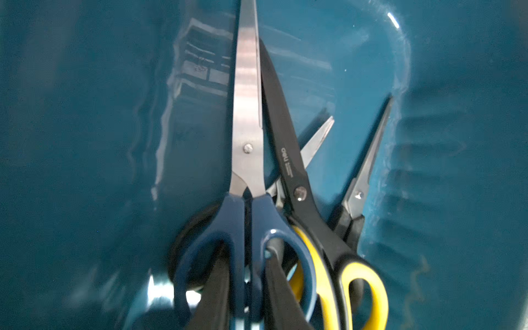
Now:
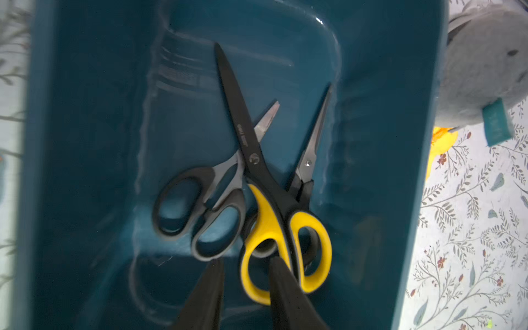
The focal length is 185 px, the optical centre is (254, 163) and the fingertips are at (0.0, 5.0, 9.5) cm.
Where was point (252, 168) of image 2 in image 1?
[296, 204]
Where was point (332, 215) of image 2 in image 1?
[383, 257]
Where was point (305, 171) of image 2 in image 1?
[355, 205]
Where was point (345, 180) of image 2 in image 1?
[403, 216]
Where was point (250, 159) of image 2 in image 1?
[295, 193]
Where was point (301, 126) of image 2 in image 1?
[353, 145]
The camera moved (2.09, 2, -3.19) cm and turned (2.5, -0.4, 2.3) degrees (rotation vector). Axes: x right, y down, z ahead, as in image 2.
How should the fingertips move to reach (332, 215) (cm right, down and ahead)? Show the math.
Same point in image 1: (383, 257)
Lens distortion: small
Corrected for the turn = (383, 257) rotated by (-2.5, 0.4, -2.3) degrees = (392, 262)
Disparity in x = 392 - 332 = 60 px
Pixels from centre = 392 - 254 = 138 px
Depth = (focal length × move right - pixels from centre × move ahead) / disparity = (185 × 2.09 - 138 × (-3.19)) / 60 = (386.65 - (-440.22)) / 60 = 826.87 / 60 = 13.8 cm
Right of the camera ≈ 5.8 cm
Down from the camera ≈ 3.6 cm
From the fingertips = (right, down, depth) - fingertips = (5.8, 3.6, 13.8) - (0.0, 5.0, 9.5) = (5.8, -1.4, 4.3) cm
Between the fingers? no
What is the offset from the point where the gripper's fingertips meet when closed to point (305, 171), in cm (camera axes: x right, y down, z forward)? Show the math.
Same point in image 1: (355, 205)
Lens distortion: small
Corrected for the turn = (355, 205) rotated by (-2.5, 0.4, -2.3) degrees = (360, 210)
Disparity in x = 360 - 305 = 55 px
Pixels from centre = 360 - 254 = 106 px
Depth = (focal length × move right - pixels from centre × move ahead) / disparity = (185 × 2.09 - 106 × (-3.19)) / 55 = (386.65 - (-338.14)) / 55 = 724.79 / 55 = 13.2 cm
Right of the camera = (x - centre x) × depth / focal length = (305 - 254) × 13.2 / 185 = 3.6 cm
Down from the camera = (y - centre y) × depth / focal length = (171 - 163) × 13.2 / 185 = 0.6 cm
From the fingertips = (right, down, depth) - fingertips = (3.6, 0.6, 13.2) - (0.0, 5.0, 9.5) = (3.6, -4.4, 3.7) cm
Between the fingers? no
